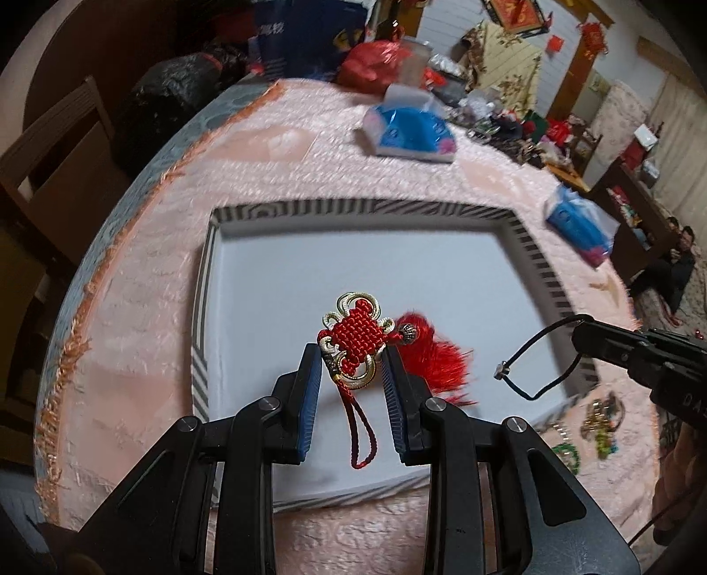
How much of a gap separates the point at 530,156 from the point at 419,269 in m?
0.52

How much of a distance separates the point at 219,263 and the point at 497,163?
512 millimetres

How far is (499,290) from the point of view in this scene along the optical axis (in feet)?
0.82

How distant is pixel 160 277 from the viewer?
20.4 centimetres

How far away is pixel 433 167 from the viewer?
365 mm

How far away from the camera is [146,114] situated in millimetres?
417

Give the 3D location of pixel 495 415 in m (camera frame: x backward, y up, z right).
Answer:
(-0.182, -0.102, 0.118)

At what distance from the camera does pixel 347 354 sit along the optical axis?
125mm

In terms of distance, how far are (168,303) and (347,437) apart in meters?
0.18

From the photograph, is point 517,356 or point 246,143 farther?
point 246,143

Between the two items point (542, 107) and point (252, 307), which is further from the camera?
point (542, 107)

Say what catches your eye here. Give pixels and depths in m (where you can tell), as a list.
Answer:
- thin black cord bracelet [537,358]
- white tray [212,283]: 0.195 m
- red Chinese-knot ornament [356,334]: 0.128 m

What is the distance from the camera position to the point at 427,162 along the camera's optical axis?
0.37 m

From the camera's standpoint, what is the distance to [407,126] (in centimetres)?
33.9

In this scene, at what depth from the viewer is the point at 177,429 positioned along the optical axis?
0.06 meters

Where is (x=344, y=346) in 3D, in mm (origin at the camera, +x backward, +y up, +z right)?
(-126, -27, -2)

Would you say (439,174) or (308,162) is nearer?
(308,162)

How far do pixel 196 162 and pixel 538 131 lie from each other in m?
2.19
